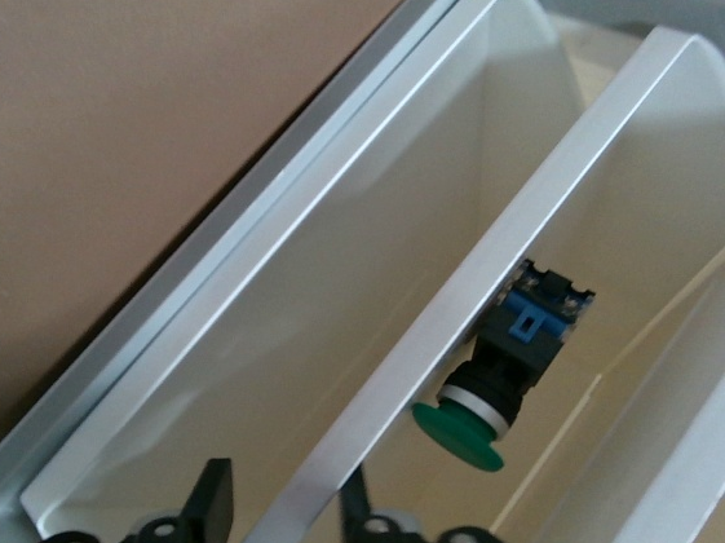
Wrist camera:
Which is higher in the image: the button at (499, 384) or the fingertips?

the button at (499, 384)

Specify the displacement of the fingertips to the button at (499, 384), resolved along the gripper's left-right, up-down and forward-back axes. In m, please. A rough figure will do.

0.07 to the right, then 0.03 up, then 0.01 forward

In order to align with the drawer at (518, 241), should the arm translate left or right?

right

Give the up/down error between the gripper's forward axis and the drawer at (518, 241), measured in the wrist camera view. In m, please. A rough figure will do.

0.08 up

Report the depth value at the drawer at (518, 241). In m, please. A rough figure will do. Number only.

0.16

